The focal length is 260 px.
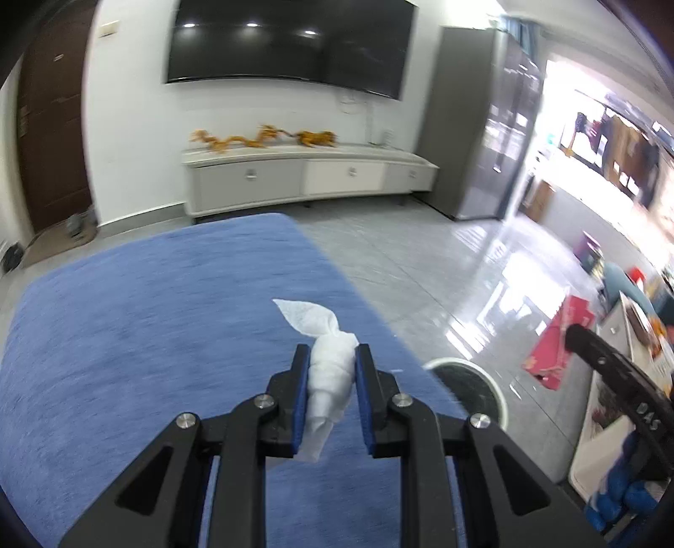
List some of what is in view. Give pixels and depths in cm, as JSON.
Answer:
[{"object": "blue rug", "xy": [139, 321], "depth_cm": 24.8}, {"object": "round white-rimmed bin", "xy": [468, 392], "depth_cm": 53.2}, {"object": "twisted white tissue", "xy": [327, 380], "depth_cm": 10.0}]

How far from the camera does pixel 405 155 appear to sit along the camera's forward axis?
1.730 metres

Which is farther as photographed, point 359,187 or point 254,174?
point 359,187

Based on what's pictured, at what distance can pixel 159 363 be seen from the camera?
0.216 metres

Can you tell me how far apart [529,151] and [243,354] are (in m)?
2.971

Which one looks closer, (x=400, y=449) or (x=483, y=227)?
(x=400, y=449)

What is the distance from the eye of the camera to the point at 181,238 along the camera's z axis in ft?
1.254

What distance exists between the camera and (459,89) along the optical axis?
4.608ft

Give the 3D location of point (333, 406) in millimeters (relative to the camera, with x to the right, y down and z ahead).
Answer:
(0, 51, 98)

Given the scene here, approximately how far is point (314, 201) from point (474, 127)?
1.349 metres

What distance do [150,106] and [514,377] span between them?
2121 mm

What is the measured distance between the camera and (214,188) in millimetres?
1111

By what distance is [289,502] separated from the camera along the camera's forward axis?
0.483 feet

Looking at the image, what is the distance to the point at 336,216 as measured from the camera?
1605mm

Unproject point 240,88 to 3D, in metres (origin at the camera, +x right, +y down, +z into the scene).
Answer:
(-0.506, -1.063, 1.044)

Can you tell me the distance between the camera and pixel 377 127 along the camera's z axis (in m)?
1.675

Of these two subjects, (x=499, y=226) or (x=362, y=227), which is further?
(x=499, y=226)

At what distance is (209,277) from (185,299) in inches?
1.96
